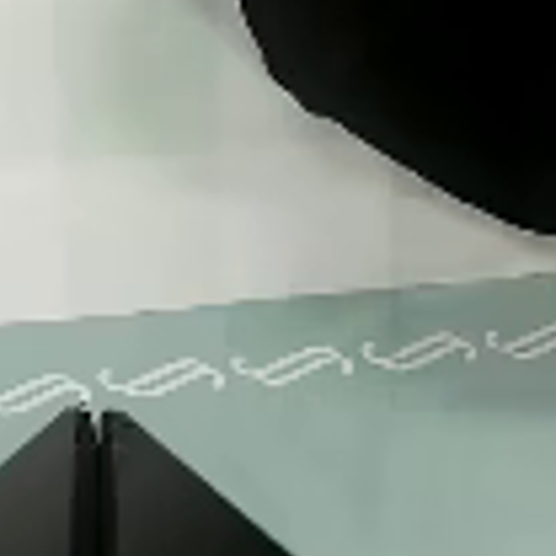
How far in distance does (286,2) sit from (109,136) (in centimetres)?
5.2

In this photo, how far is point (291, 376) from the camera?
0.338 meters

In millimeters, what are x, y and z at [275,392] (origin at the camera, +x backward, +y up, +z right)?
(-338, -30, -1)

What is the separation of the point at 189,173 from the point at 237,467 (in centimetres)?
8.0

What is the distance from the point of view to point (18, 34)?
0.963 feet

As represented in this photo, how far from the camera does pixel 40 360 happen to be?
1.035 feet

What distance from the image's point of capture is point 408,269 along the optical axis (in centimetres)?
34.0

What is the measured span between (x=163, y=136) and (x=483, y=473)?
0.133 meters

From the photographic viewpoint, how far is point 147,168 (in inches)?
12.25

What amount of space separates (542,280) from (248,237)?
83 millimetres

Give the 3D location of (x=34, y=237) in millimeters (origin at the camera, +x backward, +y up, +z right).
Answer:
(-307, 10, -59)

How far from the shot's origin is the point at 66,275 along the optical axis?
1.023 feet

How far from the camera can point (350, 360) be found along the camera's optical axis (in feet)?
1.123

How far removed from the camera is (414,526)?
361 mm

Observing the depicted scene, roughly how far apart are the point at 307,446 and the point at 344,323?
3.5 centimetres

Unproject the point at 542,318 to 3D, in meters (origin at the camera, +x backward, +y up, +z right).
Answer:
(-0.356, -0.011, 0.070)

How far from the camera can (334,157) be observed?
0.325 meters

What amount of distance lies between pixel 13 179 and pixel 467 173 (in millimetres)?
112
